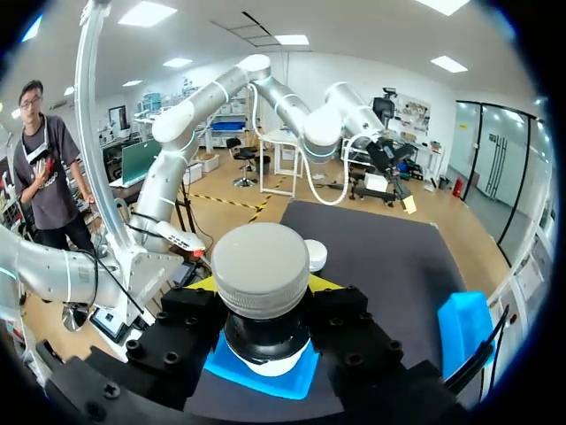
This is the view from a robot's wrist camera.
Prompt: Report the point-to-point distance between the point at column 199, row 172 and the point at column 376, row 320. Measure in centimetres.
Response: Approximately 292 cm

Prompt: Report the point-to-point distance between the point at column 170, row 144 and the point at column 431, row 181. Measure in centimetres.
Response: Approximately 467 cm

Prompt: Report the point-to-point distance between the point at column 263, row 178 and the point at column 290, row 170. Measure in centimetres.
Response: Approximately 47 cm

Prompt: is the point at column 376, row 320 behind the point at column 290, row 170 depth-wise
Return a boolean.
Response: False

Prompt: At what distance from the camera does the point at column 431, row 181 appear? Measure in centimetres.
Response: Approximately 306 cm

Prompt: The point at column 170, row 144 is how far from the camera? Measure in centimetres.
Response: Approximately 47 cm

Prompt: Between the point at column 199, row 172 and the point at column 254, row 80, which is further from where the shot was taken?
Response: The point at column 199, row 172

